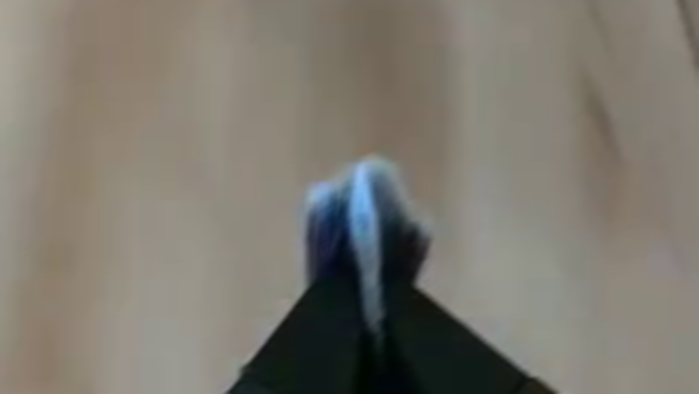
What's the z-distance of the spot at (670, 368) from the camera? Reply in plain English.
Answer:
Roughly 25.0 centimetres.
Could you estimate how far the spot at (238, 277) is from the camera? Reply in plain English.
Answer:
Around 26.0 centimetres.
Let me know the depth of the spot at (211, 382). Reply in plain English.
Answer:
Maybe 24.8 centimetres.
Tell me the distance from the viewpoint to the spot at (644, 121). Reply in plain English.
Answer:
Somewhere near 27.9 centimetres.
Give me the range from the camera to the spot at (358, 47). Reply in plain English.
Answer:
It's roughly 28.9 centimetres from the lens.
